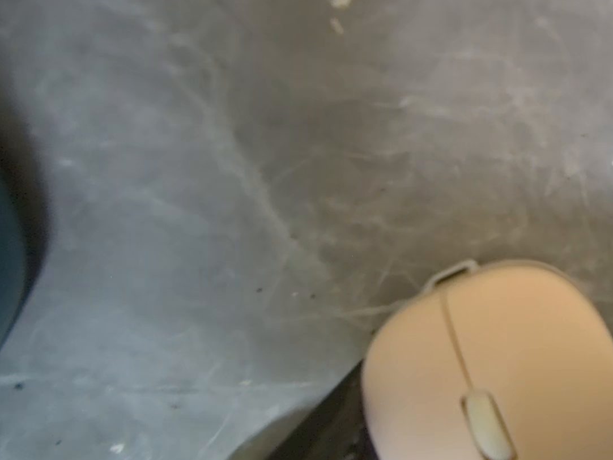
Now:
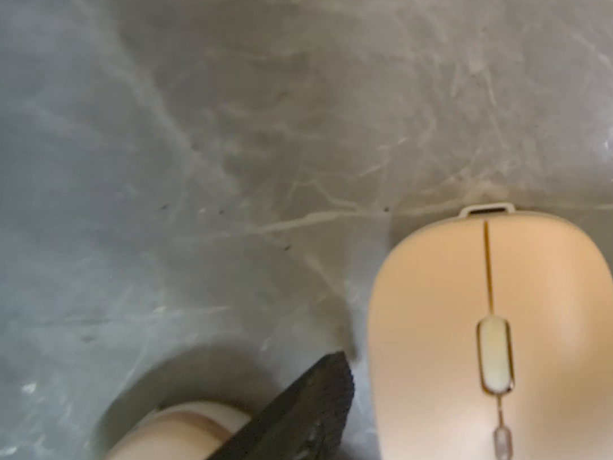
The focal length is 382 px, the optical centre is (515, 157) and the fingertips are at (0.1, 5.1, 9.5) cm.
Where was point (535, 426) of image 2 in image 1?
out of view
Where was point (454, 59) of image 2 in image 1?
[550, 162]
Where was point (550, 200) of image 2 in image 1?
out of view
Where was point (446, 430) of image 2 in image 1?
out of view
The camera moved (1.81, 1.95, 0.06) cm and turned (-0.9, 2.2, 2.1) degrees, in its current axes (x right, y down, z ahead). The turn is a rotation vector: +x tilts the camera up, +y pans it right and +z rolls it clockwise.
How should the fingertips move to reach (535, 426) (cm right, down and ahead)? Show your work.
Match in image 1: out of view, so can't triangulate
Depth ≈ 8.3 cm
Right of the camera ≈ 0.4 cm
Down from the camera ≈ 5.5 cm
From the fingertips = (right, down, depth) - fingertips = (0.4, 5.5, 8.3) - (0.1, 5.1, 9.5) = (0.3, 0.4, -1.2) cm
Between the fingers? yes
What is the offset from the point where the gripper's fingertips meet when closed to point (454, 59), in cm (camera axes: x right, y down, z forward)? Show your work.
Match in image 1: (550, 162)
Lens distortion: small
Without the rotation = (550, 162) rotated by (0.9, -2.2, -2.1) degrees = (535, 155)
Disparity in y = 155 - 59 = 96 px
Pixels from centre = 155 - 157 = -2 px
Depth = (focal length · move down - pixels from centre · move ahead) / disparity = (382 · 1.95 - (-2) · 0.06) / 96 = (744.9 - (-0.12)) / 96 = 745.02 / 96 = 7.8 cm
Right of the camera ≈ -1.2 cm
Down from the camera ≈ -1.8 cm
From the fingertips = (right, down, depth) - fingertips = (-1.2, -1.8, 7.8) - (0.1, 5.1, 9.5) = (-1.3, -6.9, -1.7) cm
Between the fingers? no
